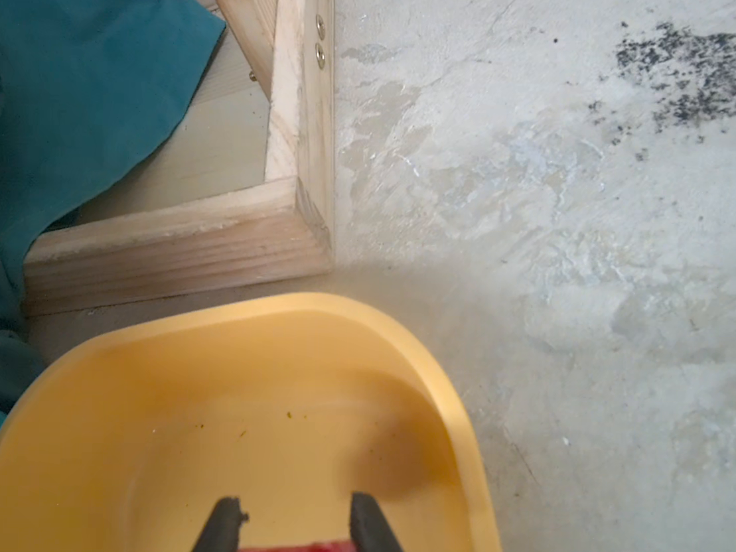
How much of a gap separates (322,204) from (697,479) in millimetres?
157

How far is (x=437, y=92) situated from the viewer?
0.24 m

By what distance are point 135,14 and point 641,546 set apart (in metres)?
0.37

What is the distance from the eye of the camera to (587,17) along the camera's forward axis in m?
0.24

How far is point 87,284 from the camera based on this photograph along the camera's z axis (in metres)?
0.21

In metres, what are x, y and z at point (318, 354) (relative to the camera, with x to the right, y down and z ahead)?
(-0.018, 0.025, 0.156)

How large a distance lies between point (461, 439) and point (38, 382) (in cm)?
14.2

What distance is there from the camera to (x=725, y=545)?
14.9cm

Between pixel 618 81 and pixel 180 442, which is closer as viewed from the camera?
pixel 180 442

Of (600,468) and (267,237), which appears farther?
(267,237)

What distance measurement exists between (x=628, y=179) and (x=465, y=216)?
63 millimetres

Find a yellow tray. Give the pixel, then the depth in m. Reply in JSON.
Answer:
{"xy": [139, 422], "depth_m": 0.178}

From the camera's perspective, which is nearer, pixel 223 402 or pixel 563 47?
pixel 223 402

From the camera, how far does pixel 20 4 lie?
24.7 centimetres

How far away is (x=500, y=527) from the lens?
0.16 m

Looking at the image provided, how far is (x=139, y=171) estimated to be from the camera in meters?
0.27

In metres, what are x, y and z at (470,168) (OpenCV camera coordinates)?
(0.046, -0.047, 0.221)

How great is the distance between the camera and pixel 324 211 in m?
0.21
